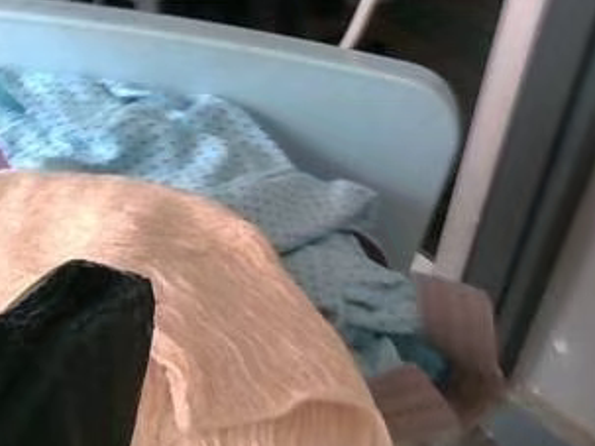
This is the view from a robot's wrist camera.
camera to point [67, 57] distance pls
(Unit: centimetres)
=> In camera coordinates, point [67, 57] has a depth of 44.9 cm.
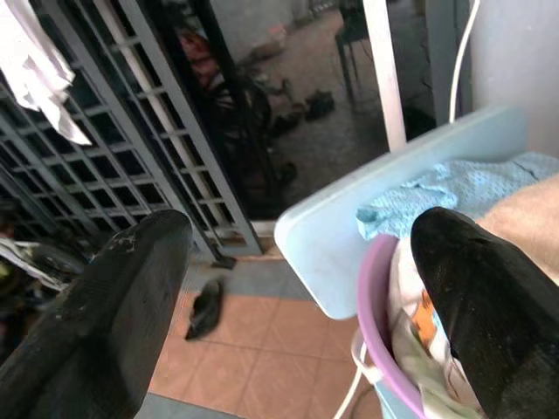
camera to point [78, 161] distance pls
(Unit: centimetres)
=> In camera coordinates, point [78, 161] has a depth of 125.8 cm.
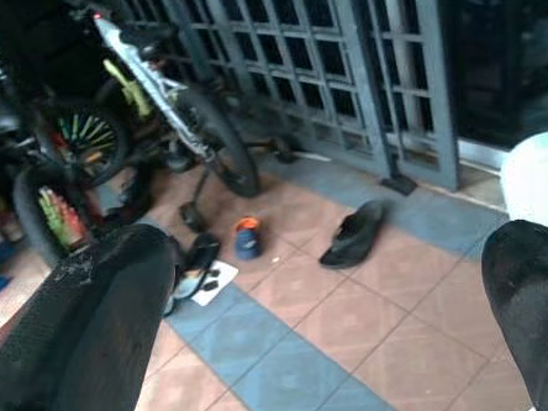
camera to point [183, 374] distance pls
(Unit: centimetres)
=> In camera coordinates, point [183, 374] has a depth of 114.3 cm.
